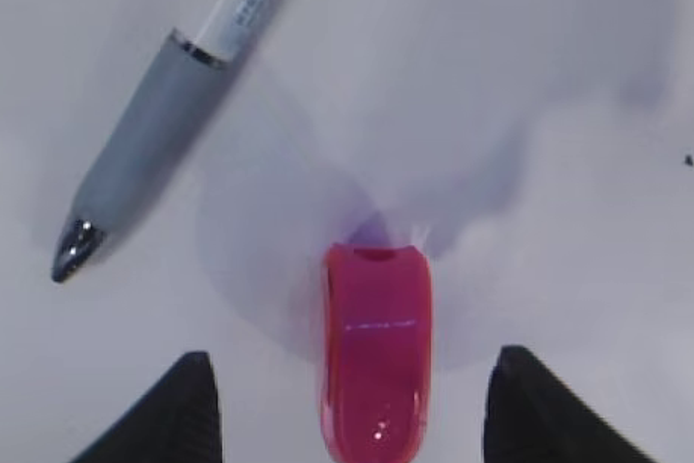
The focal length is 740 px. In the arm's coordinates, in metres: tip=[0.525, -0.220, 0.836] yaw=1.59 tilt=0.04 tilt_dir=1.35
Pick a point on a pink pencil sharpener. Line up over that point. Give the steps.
Pink pencil sharpener: at (377, 356)
Where the gripper would land: (346, 333)
Error right in the picture ≈ 0.006 m
Error up in the picture ≈ -0.003 m
Picture right, in the arm's axes = (cos(yaw), sin(yaw)) = (cos(1.59), sin(1.59)) = (-0.019, 1.000)
Picture up, in the arm's axes = (-sin(yaw), cos(yaw)) = (-1.000, -0.019)
Move = error right · picture right + error up · picture up = 0.006 · (-0.019, 1.000) + (-0.003) · (-1.000, -0.019) = (0.003, 0.006) m
Target = tip + move = (0.525, -0.220) + (0.003, 0.006) = (0.528, -0.214) m
Length of the move = √(0.003² + 0.006²) = 0.007 m
Lined up before the move (within 0.02 m)? 0.007 < 0.02, so yes
